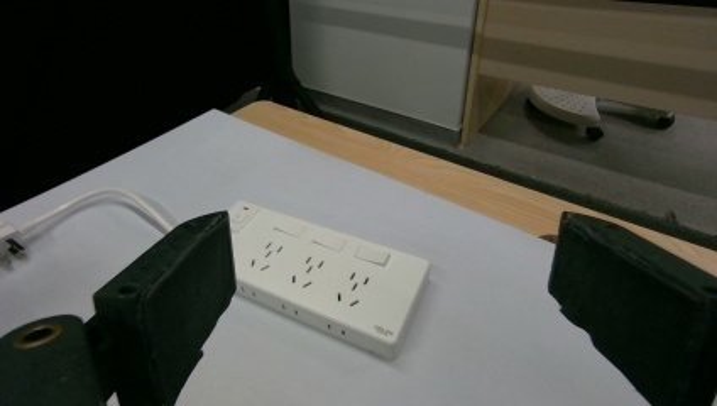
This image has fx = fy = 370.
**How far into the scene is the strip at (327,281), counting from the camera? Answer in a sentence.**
From the viewpoint of this photo, the strip at (327,281) is 30.9 centimeters away.

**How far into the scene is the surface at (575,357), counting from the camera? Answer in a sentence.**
From the viewpoint of this photo, the surface at (575,357) is 27.3 centimeters away.

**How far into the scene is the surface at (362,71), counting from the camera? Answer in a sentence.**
From the viewpoint of this photo, the surface at (362,71) is 168.6 centimeters away.

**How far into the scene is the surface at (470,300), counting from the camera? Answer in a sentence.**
From the viewpoint of this photo, the surface at (470,300) is 31.6 centimeters away.

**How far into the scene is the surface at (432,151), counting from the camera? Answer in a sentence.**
From the viewpoint of this photo, the surface at (432,151) is 160.9 centimeters away.

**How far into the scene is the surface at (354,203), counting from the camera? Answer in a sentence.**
From the viewpoint of this photo, the surface at (354,203) is 42.0 centimeters away.

